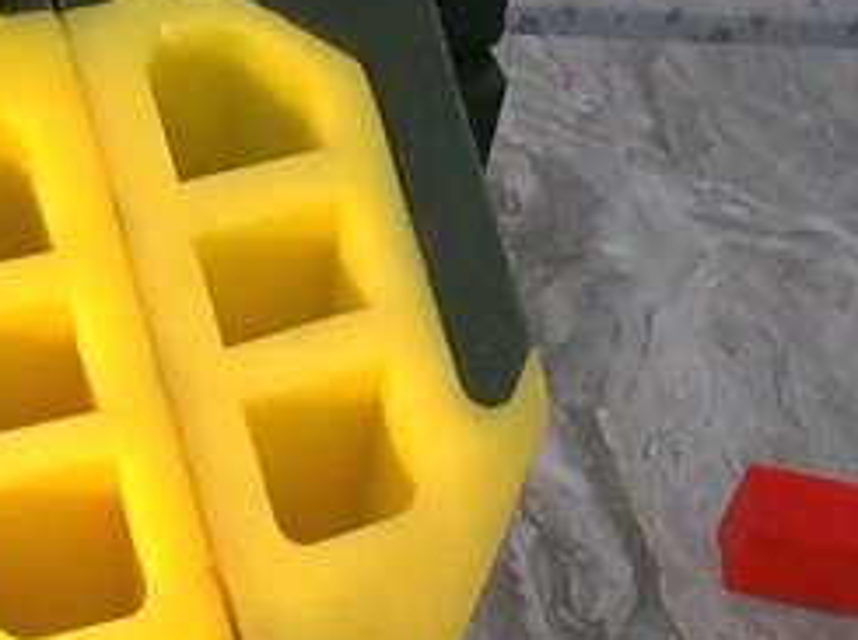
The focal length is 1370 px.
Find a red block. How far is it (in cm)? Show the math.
Position in the image: (817, 543)
Endpoints: (823, 606), (848, 482)
Span in the image = sqrt((848 - 823)^2 + (606 - 482)^2) = 126 px
Actual span ≈ 3.9 cm
Depth = focal length * actual span / span in the image = 1370 * 3.9 / 126 = 42.4 cm
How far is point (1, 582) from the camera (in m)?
0.090
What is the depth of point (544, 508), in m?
0.440
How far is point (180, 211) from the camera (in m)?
0.090
